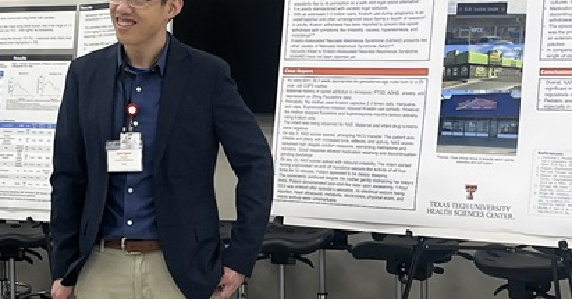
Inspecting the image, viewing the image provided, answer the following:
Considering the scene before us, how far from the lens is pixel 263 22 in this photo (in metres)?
6.06

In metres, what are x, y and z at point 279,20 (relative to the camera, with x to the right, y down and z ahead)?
(-0.04, -0.69, 6.04)

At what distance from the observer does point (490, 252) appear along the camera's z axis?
4.74 meters

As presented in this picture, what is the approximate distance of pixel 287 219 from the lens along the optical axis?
3547 millimetres

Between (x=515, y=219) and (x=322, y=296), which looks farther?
(x=322, y=296)

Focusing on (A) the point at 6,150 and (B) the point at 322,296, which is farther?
(B) the point at 322,296

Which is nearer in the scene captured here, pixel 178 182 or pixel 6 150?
pixel 178 182

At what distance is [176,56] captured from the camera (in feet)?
9.80

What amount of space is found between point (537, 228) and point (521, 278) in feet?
4.28

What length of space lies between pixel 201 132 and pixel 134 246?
1.16ft

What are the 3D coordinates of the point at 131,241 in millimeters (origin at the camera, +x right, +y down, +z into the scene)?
(-401, 240, 2892)

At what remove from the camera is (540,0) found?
131 inches

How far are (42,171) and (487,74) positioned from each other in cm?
163

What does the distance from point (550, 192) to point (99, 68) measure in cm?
129

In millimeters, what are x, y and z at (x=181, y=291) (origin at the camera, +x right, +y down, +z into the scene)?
(-268, 366, 2869)

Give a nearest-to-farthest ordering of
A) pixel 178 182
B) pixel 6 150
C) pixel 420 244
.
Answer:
pixel 178 182 → pixel 420 244 → pixel 6 150

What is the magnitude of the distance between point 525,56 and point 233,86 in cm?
87

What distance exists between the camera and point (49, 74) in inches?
161

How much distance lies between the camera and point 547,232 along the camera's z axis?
10.5ft

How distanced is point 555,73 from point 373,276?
9.25 ft

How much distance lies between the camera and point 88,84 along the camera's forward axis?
303 centimetres

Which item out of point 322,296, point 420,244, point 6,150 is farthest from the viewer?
point 322,296

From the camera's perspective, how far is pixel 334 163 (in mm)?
3473
